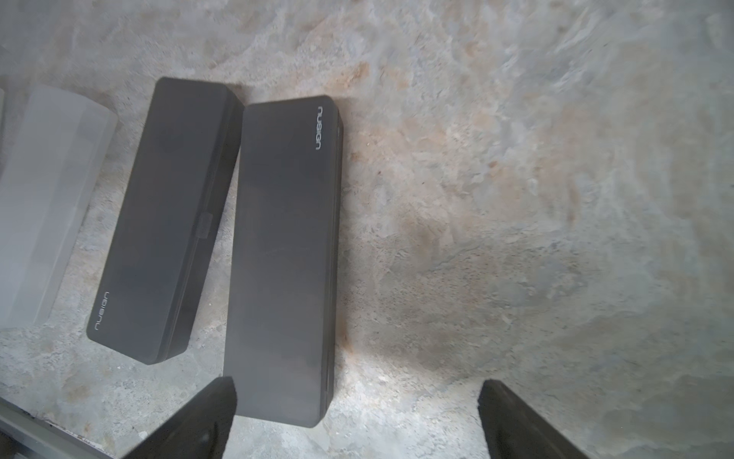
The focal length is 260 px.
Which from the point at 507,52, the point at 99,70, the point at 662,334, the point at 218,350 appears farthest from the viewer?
the point at 99,70

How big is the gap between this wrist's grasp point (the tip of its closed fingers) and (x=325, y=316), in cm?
7.3

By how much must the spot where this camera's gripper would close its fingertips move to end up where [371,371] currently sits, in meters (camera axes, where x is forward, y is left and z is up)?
(0.080, -0.009, -0.033)

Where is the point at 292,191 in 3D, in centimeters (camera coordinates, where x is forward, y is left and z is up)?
(17.7, 4.6, 3.0)

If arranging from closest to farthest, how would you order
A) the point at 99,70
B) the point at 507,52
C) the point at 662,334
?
1. the point at 662,334
2. the point at 507,52
3. the point at 99,70

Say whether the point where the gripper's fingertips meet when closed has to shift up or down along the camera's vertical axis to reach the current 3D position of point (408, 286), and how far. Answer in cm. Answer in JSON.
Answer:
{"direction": "up", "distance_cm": 2.0}

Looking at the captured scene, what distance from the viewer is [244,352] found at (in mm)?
171

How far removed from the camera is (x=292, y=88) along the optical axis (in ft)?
0.697

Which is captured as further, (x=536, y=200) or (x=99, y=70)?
(x=99, y=70)

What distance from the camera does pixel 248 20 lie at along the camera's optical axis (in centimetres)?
22.9

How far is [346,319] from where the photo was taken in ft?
0.599

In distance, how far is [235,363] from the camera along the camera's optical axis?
17.2 cm

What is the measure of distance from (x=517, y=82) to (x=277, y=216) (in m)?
0.185

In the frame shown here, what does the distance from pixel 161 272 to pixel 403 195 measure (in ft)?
0.616

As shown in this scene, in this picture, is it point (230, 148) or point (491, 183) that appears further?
point (230, 148)

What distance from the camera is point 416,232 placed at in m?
0.178

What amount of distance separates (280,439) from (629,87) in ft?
1.039

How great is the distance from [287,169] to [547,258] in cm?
17.8

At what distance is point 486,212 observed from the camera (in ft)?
0.558

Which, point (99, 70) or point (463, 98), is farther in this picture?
point (99, 70)

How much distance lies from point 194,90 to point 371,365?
23.6cm

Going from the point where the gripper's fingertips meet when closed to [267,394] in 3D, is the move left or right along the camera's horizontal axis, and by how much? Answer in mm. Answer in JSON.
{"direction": "left", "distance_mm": 59}

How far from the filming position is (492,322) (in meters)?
0.162

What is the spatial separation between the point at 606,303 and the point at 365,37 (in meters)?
0.237

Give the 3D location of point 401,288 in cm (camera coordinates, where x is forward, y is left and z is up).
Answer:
(17.6, -3.0, -3.2)

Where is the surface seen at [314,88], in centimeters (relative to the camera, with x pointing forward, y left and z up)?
(20.8, 3.6, 11.3)

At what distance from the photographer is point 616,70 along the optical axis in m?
0.163
